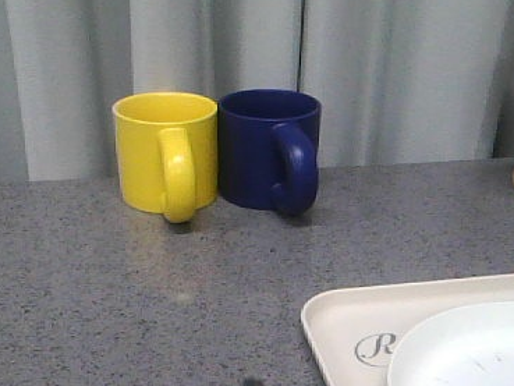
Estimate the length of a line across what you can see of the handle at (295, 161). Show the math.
Physical span ≈ 7.2 cm
Opposite edges: (294, 215), (296, 124)
Span in the image = √((296 − 294)² + (215 − 124)²) = 91 px
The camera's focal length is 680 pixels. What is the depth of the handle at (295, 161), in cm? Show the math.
Distance from the camera = focal length × physical span / span in the image = 680 × 7.2 / 91 = 53.8 cm
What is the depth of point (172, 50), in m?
0.61
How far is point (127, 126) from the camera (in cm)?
55.2
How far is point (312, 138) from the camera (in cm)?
56.9
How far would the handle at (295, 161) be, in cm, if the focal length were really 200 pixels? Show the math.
Distance from the camera = focal length × physical span / span in the image = 200 × 7.2 / 91 = 15.8 cm
